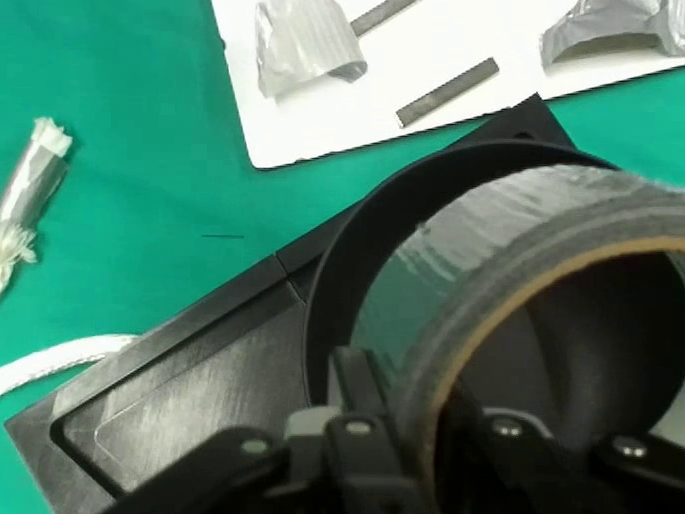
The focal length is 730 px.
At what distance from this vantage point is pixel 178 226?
387mm

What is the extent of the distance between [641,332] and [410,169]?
12.9 centimetres

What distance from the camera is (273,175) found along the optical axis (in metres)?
0.39

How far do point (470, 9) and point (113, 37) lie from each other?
193 millimetres

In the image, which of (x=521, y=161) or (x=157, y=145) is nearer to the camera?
(x=521, y=161)

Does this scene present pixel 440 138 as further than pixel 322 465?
Yes

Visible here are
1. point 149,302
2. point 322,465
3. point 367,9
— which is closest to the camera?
point 322,465

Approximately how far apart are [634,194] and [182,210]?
28.6cm

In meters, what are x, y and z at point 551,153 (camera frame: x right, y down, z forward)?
(0.083, -0.041, 0.312)

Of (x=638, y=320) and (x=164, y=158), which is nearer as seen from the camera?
(x=638, y=320)

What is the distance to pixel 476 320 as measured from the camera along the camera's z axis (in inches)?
5.29

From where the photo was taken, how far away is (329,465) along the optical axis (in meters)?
0.12

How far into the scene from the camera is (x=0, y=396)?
14.37 inches

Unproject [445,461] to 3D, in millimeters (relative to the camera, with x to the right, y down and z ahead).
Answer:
(20, 40, 145)

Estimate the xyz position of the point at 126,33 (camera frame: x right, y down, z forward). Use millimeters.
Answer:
(-119, -123, 399)

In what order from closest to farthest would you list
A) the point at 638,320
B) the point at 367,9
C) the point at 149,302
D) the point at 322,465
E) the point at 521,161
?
the point at 322,465 → the point at 521,161 → the point at 638,320 → the point at 149,302 → the point at 367,9

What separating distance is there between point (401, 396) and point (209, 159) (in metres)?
0.28

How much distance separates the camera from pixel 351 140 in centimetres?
39.6

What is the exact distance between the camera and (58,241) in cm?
38.2

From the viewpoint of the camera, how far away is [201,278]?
1.260 feet

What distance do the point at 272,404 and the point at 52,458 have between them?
0.357ft

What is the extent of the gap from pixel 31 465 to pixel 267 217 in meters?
0.17

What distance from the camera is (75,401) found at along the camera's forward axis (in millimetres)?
338
